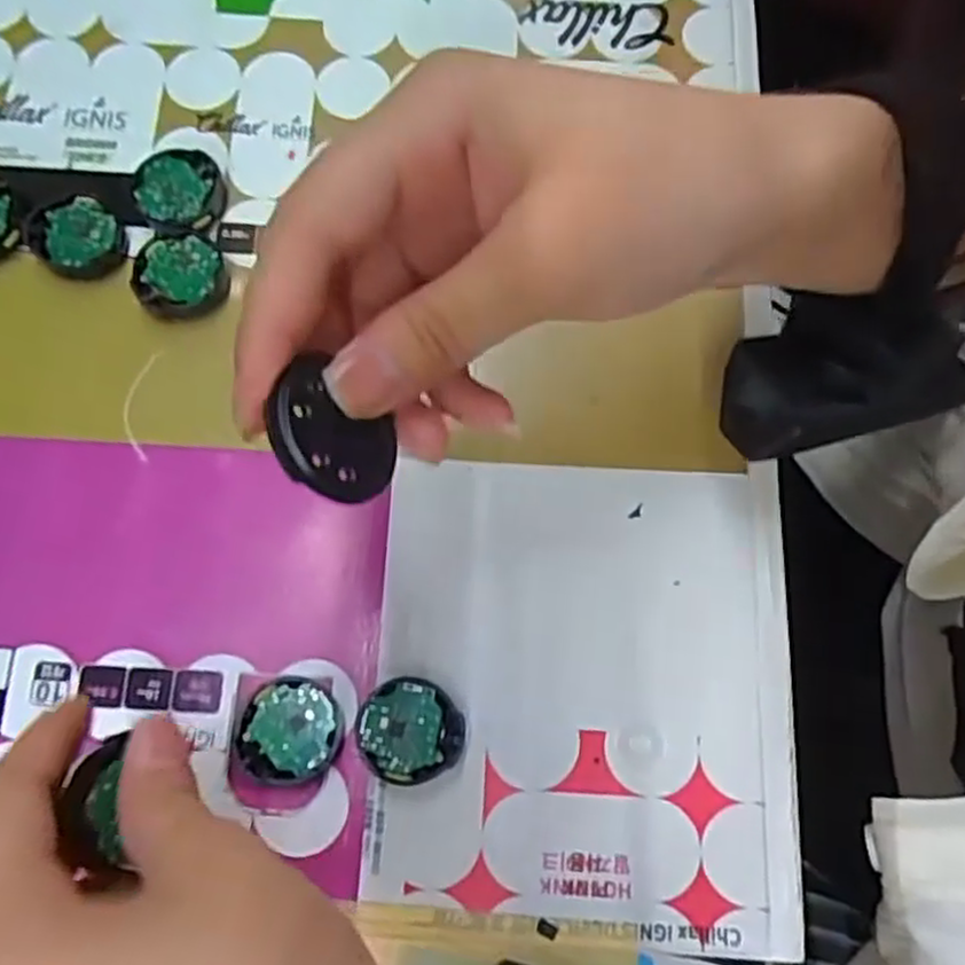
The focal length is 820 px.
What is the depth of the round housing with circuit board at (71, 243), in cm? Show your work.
Edge pixels: (28, 240), (127, 241)
Real size ≈ 3.4 cm
Apparent size = √((127 - 28)² + (241 - 240)²) = 99 px
Distance = focal length × real size / apparent size = 820 × 3.4 / 99 = 28.2 cm
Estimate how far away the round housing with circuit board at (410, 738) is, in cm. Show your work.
Edge pixels: (355, 729), (465, 729)
Real size ≈ 3.3 cm
Apparent size = 465 - 355 = 110 px
Distance = focal length × real size / apparent size = 820 × 3.3 / 110 = 24.6 cm
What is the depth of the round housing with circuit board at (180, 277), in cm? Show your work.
Edge pixels: (130, 279), (230, 279)
Real size ≈ 3.4 cm
Apparent size = 230 - 130 = 100 px
Distance = focal length × real size / apparent size = 820 × 3.4 / 100 = 27.9 cm
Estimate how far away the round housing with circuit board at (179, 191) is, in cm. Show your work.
Edge pixels: (132, 191), (226, 191)
Real size ≈ 3.3 cm
Apparent size = 226 - 132 = 94 px
Distance = focal length × real size / apparent size = 820 × 3.3 / 94 = 28.8 cm
